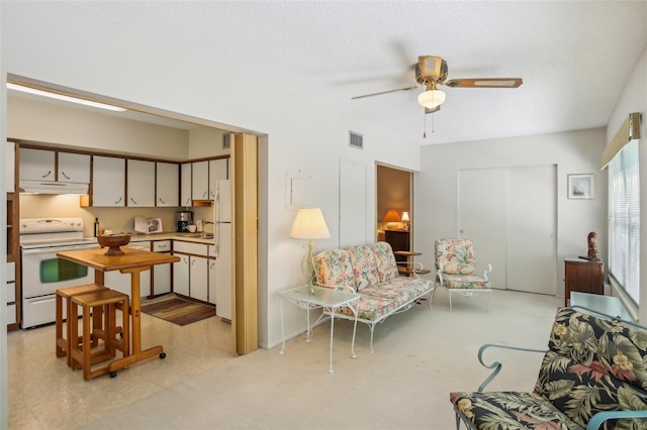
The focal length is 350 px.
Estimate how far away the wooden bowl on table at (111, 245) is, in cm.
326.6
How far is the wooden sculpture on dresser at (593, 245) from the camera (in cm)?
473.0
